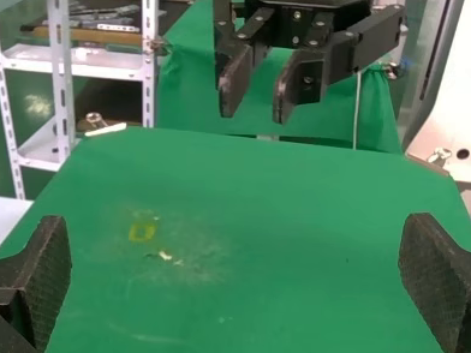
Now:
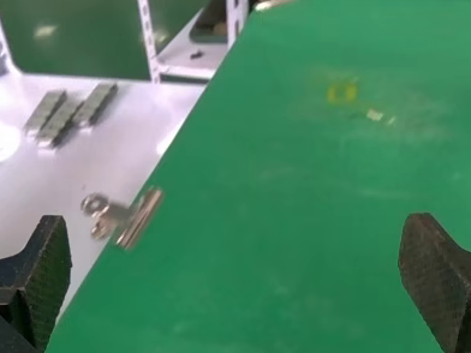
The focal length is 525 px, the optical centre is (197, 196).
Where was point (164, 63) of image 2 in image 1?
[24, 155]
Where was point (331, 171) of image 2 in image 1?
[114, 315]
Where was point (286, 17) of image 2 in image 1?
[111, 147]
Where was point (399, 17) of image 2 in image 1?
[208, 154]
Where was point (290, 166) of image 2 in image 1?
[78, 309]
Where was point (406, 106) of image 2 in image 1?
[195, 246]
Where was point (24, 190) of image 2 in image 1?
out of view
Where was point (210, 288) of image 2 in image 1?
out of view
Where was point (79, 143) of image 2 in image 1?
out of view
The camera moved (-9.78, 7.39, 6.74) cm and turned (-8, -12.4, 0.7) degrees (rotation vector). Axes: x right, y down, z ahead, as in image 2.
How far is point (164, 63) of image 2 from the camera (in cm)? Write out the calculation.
In image 1: (24, 155)
Lens distortion: small
With the camera's turn undone = (24, 155) rotated by (8, 12.4, -0.7) degrees = (140, 85)
Parallax in x = 140 - 164 = -24 px
Pixels from centre = 140 - 197 = -57 px
Depth = (focal length · move right - pixels from centre · move ahead) / parallax = (525 · (-9.78) - (-57) · 6.74) / (-24) = (-5134.5 - (-384.18)) / (-24) = -4750.32 / (-24) = 197.9 cm
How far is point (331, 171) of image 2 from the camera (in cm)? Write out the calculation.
In image 1: (114, 315)
Lens distortion: small
With the camera's turn undone = (114, 315) rotated by (8, 12.4, -0.7) degrees = (230, 239)
Parallax in x = 230 - 331 = -101 px
Pixels from centre = 230 - 197 = 33 px
Depth = (focal length · move right - pixels from centre · move ahead) / parallax = (525 · (-9.78) - 33 · 6.74) / (-101) = (-5134.5 - 222.42) / (-101) = -5356.92 / (-101) = 53.0 cm
